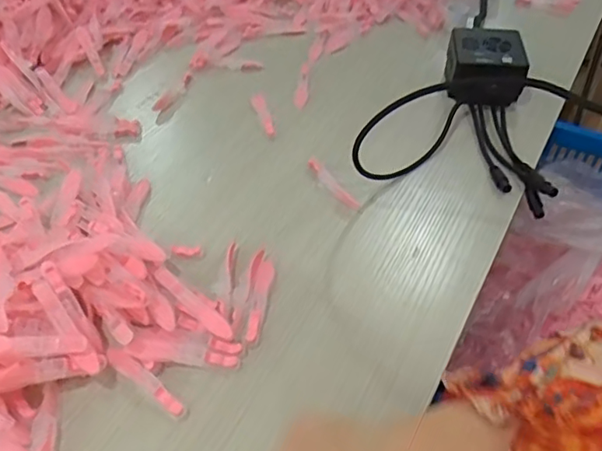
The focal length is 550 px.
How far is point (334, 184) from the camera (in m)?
0.50
